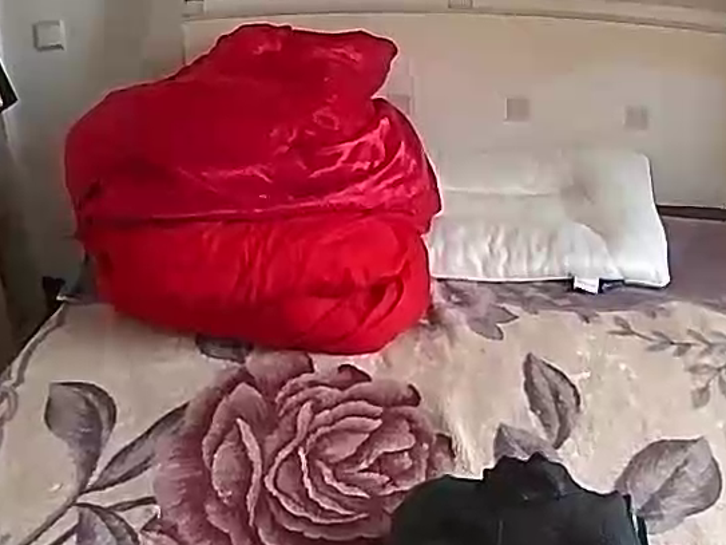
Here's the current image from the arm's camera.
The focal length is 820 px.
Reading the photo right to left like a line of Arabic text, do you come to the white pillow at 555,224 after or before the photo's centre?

before

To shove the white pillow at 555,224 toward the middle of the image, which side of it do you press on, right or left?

right

